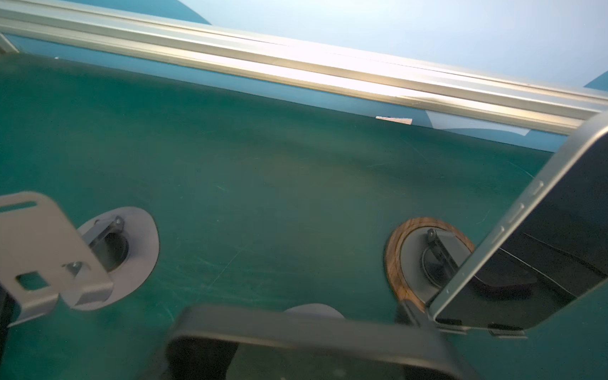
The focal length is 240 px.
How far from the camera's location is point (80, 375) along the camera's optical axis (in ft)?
0.59

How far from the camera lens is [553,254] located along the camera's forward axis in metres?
0.12

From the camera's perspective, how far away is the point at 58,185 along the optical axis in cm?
24.8

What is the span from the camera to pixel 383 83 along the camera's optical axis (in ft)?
0.76

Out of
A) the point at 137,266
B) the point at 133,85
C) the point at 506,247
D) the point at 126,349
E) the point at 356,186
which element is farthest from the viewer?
the point at 133,85

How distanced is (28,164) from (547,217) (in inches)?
17.24

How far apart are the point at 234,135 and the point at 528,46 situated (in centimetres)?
31.5

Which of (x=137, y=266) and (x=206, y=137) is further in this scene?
(x=206, y=137)

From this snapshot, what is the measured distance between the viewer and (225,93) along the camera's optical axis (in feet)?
1.06

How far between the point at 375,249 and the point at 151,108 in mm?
315

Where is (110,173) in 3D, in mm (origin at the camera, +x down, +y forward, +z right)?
(-17, 258, -212)

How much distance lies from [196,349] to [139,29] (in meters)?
0.30

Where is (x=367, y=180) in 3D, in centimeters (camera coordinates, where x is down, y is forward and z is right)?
(-1.1, 27.1, 7.2)

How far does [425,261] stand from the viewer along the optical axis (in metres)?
0.22

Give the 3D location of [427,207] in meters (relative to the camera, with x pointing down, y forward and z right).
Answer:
(0.017, 0.260, 0.133)

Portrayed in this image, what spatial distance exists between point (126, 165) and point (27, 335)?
15.3 centimetres

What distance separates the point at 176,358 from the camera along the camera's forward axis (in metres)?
0.06

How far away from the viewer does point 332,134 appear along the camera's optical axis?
300 millimetres

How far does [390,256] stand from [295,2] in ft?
0.83

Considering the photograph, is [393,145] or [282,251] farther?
[393,145]

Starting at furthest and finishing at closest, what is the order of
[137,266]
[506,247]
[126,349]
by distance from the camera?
1. [137,266]
2. [126,349]
3. [506,247]

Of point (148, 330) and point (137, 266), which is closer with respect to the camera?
point (148, 330)

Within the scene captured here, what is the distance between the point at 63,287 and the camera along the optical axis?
0.17 m
